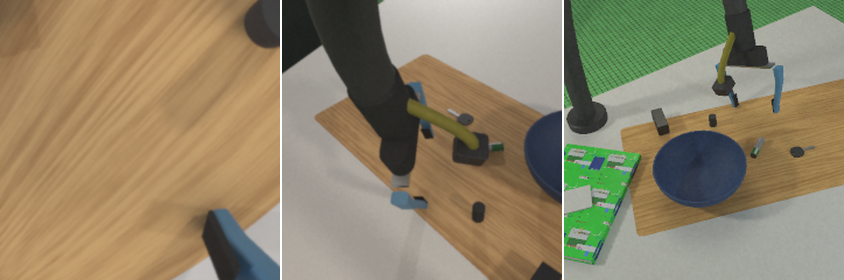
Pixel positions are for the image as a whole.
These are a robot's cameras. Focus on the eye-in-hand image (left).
please estimate depth for the spot at <108, 144>
(in inches)
=> Roughly 4.1 inches.
Report the depth value at the spot at <14, 279>. (in inches)
=> Roughly 5.5 inches from the viewpoint.
what is distance of the spot at <106, 102> to the camera
(in inches)
=> 4.0 inches, roughly.
The spot at <257, 106> is how far from the spot at <106, 102>? (in inches)
=> It comes to 2.2 inches.
How much distance separates the camera from the spot at <22, 263>? (in inches)
=> Depth: 5.2 inches.
Let me know the depth of the spot at <150, 258>. (in inches)
=> Around 4.5 inches.
How far does the spot at <114, 187> lie from the point of view of this shot? (in inches)
=> It's about 4.3 inches away.
The spot at <257, 106> — depth? (in inches)
=> 3.6 inches or so.
